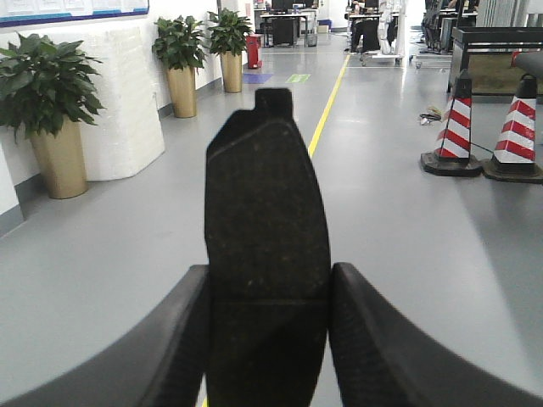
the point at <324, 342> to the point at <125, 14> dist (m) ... 4.1
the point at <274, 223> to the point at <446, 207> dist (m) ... 2.6
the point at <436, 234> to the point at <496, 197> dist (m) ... 0.7
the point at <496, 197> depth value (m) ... 2.6
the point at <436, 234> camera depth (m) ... 2.2
